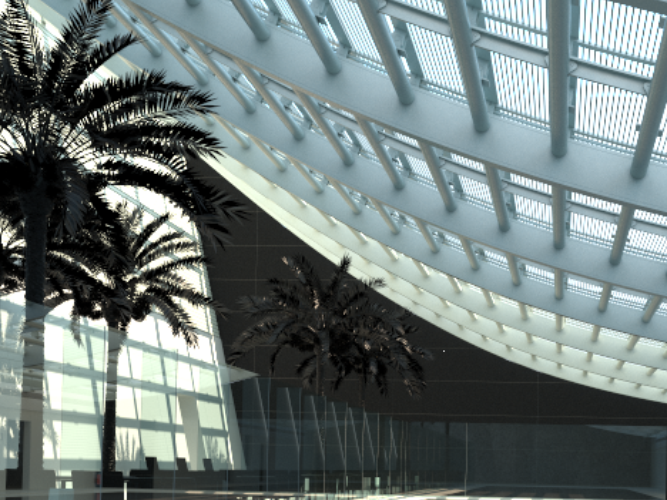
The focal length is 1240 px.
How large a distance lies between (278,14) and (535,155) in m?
3.55

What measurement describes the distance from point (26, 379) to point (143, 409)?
363 centimetres

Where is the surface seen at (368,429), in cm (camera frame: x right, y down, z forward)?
(98, 512, 3537)

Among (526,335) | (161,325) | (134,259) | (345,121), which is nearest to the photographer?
(345,121)

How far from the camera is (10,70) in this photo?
578 inches

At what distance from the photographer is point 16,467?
1278 centimetres

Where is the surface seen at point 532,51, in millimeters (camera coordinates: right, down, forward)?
(1876, -1835, 11974)

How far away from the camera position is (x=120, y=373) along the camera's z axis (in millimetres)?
15811

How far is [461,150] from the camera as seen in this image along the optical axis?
1493 centimetres

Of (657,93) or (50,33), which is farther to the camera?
(50,33)

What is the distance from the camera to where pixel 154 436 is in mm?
17015

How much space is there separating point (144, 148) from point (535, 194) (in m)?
5.52

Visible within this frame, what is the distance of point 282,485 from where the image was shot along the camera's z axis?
80.6ft

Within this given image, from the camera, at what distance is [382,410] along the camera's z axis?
45553 millimetres

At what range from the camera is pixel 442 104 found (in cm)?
1507

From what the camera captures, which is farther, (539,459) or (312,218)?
(539,459)

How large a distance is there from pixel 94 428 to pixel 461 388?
3131cm

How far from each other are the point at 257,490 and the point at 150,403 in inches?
243

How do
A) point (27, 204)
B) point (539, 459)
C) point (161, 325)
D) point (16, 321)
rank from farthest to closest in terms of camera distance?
point (539, 459) > point (161, 325) > point (27, 204) > point (16, 321)

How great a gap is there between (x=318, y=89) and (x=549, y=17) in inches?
206

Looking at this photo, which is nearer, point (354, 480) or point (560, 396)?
point (354, 480)

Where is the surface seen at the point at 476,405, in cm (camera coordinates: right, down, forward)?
(521, 564, 4497)

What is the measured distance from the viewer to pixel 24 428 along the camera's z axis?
13024mm
